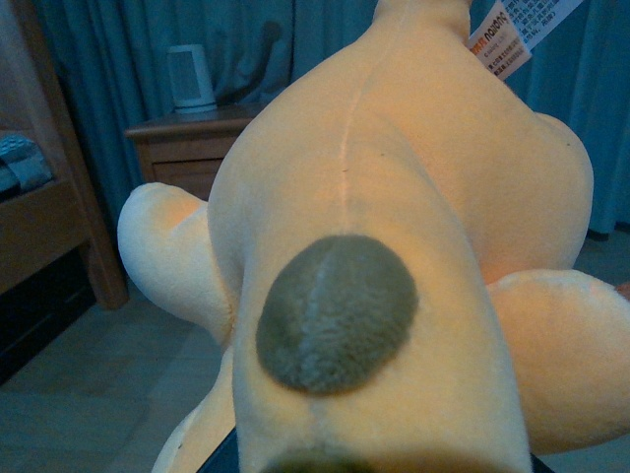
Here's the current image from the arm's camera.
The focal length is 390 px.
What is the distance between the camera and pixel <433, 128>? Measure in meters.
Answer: The z-distance from the camera to pixel <433, 128> is 0.092 metres.
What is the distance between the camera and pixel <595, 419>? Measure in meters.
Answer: The z-distance from the camera to pixel <595, 419> is 0.076 metres.
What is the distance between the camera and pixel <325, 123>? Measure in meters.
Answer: The z-distance from the camera to pixel <325, 123> is 0.084 metres.
